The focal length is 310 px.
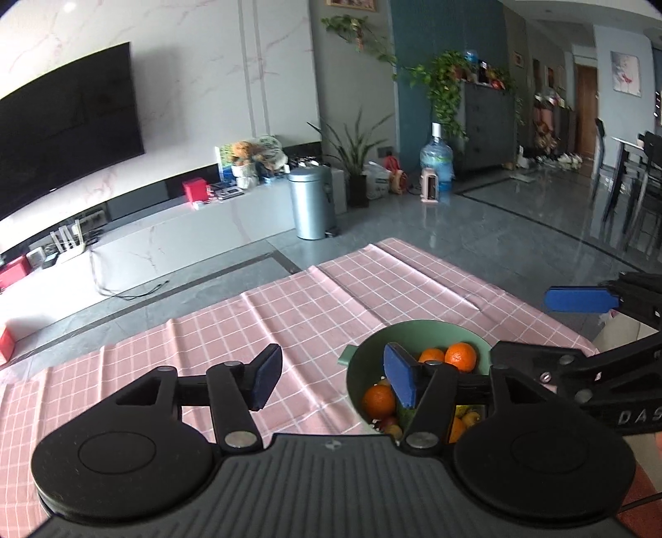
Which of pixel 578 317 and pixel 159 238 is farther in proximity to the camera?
pixel 159 238

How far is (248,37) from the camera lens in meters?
1.475

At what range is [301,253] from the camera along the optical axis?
5.575 ft

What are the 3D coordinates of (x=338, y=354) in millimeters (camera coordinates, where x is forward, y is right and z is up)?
(488, 10, -126)

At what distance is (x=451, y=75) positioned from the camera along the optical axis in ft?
7.158

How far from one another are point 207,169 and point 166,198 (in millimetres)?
317

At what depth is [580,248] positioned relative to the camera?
5.008 ft

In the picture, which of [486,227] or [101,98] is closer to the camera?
[101,98]

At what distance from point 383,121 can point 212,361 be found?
240.1 cm

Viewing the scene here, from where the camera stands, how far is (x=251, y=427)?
0.065 m

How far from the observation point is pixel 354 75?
78.44 inches

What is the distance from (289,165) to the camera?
6.464 feet

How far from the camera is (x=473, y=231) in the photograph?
175.5 cm

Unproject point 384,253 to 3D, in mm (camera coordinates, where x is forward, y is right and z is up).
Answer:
(752, 128, 56)

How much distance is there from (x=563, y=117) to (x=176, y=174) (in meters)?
5.585

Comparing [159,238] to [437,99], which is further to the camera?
[437,99]

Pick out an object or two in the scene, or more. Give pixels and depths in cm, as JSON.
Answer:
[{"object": "green bowl", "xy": [418, 331], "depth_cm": 42.1}, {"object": "pink checked tablecloth", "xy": [290, 315], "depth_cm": 58.6}]

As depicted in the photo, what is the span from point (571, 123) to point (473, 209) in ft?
13.131
